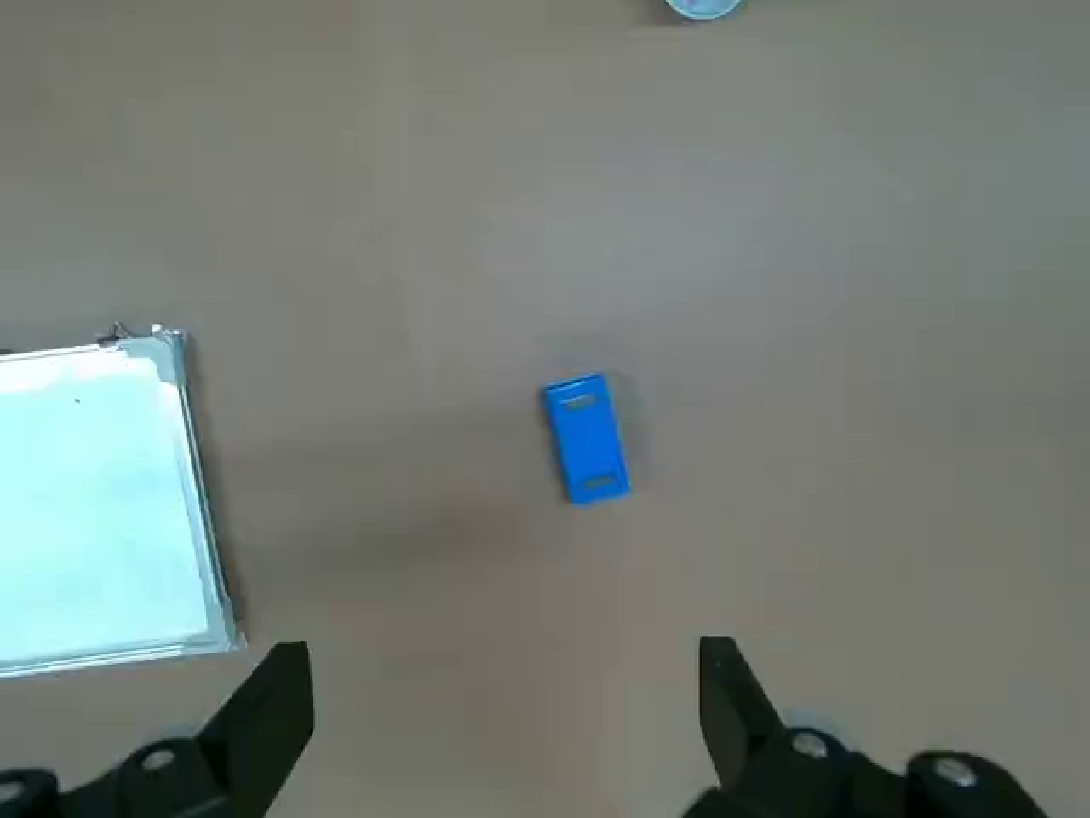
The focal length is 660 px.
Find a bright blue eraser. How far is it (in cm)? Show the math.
Location: (585, 438)
Edge pixels: (572, 378), (601, 501)
Span in pixels = sqrt((601 - 572)^2 + (501 - 378)^2) = 126 px
Real span ≈ 11.1 cm
Distance = focal length * real span / span in pixels = 660 * 11.1 / 126 = 58.1 cm
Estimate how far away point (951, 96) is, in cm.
57.1
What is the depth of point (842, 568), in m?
0.624
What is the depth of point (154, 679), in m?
0.624
